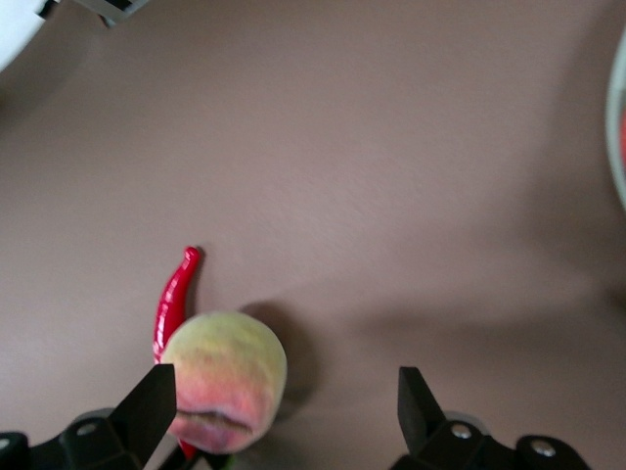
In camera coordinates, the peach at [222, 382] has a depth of 8.1 in.
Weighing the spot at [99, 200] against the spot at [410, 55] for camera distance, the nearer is the spot at [410, 55].
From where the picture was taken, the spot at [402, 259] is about 9.0 in away.
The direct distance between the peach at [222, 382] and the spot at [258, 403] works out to 0.9 in.
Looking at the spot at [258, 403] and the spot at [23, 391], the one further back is the spot at [23, 391].
